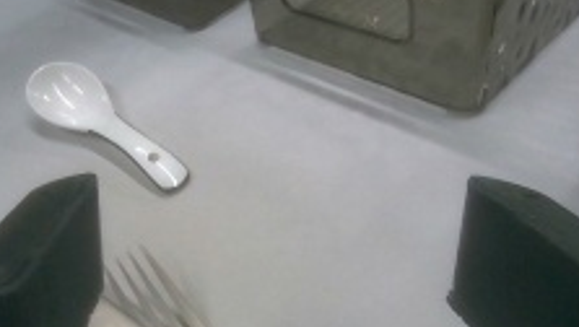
Input: Which sits closer to the camera, the surface at 58,195 or the surface at 242,68, in this frame?
Output: surface at 58,195
Input: Give me the range from the camera to the surface at 323,229. Give it in m.
Output: 0.243
Input: Can you see whether the surface at 284,193 or the surface at 22,260 is farther from the camera?
Output: surface at 284,193
Input: Who's farther from the camera here, the surface at 172,107 or the surface at 183,260?
Output: surface at 172,107
